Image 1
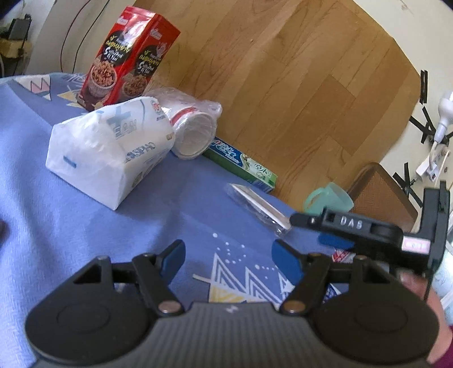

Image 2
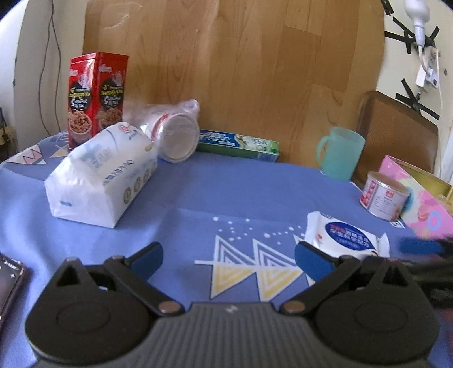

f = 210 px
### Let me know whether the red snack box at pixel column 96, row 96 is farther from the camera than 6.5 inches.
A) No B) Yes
B)

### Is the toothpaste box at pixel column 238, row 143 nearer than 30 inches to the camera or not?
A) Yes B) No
A)

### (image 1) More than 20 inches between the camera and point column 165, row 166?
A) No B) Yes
A)

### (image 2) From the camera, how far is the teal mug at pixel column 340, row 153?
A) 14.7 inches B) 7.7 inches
A)

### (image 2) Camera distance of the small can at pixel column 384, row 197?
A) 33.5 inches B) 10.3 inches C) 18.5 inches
B)

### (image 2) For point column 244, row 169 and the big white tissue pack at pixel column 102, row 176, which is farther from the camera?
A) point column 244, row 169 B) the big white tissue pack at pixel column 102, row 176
A)

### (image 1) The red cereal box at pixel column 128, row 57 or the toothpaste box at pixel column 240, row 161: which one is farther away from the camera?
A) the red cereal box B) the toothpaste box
B)

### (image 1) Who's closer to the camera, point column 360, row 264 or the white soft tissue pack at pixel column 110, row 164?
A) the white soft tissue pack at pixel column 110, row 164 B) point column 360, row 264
B)

